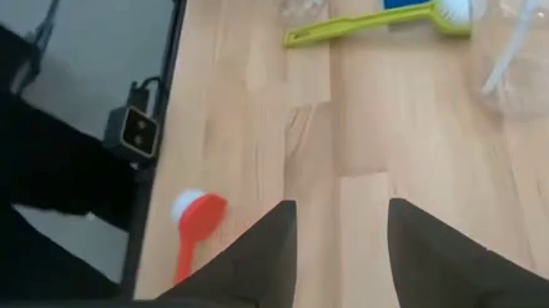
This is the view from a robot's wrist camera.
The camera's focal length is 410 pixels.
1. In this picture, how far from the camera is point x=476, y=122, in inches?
approximately 12.1 inches
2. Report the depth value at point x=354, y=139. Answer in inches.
approximately 13.7 inches
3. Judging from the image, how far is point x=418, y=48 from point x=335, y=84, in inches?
approximately 3.3 inches
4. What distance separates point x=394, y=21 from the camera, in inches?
approximately 14.2 inches
